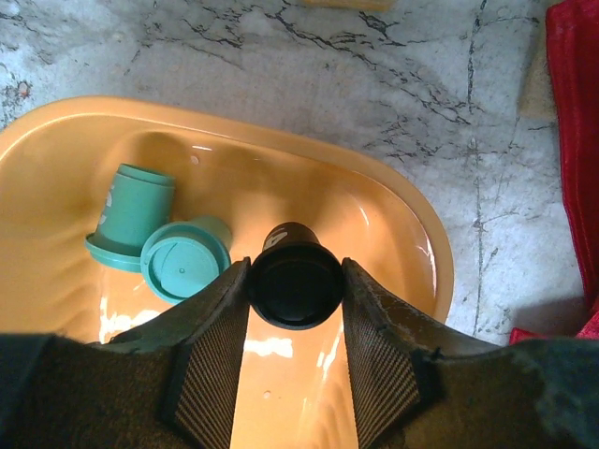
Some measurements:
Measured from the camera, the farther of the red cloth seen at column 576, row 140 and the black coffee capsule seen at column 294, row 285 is the red cloth.
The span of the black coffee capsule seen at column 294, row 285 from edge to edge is 3 cm.
